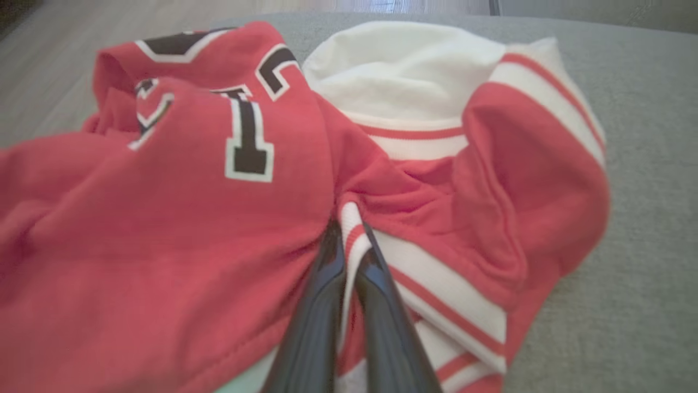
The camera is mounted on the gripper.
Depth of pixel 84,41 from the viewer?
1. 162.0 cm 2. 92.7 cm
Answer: 2.
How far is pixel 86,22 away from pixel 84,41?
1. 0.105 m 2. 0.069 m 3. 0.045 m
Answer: 1.
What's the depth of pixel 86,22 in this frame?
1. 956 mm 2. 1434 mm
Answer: 1.
